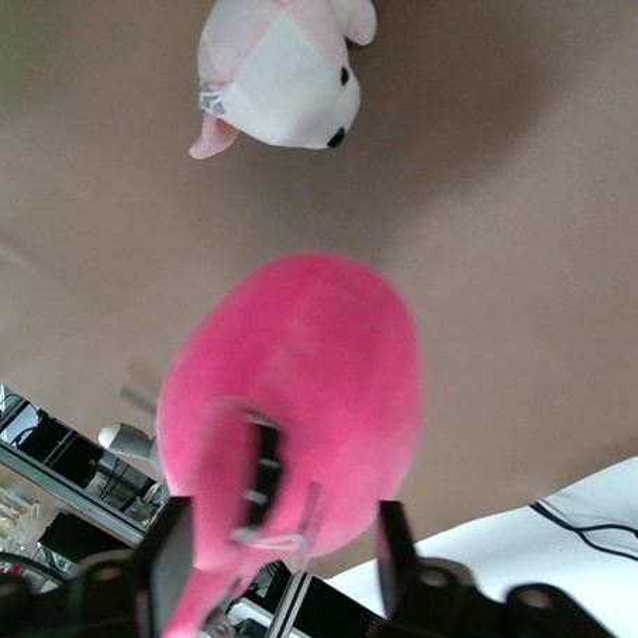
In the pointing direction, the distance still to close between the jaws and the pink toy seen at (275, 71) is 167 millimeters.
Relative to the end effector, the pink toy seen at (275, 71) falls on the left.
